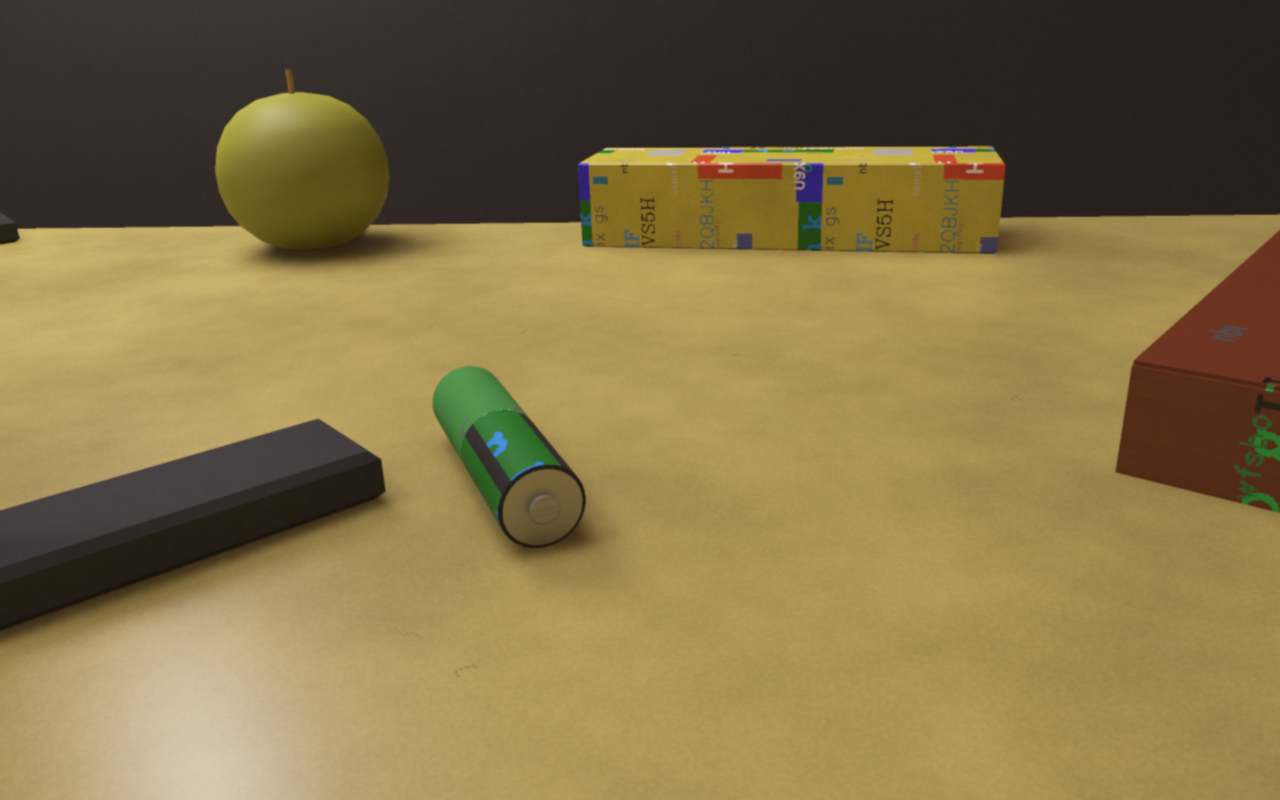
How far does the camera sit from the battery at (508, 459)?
0.203 meters

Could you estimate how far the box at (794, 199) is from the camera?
0.424 meters

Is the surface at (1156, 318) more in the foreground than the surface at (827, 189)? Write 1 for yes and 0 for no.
1

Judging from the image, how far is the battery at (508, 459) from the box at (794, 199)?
0.259 meters

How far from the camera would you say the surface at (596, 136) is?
0.669 meters

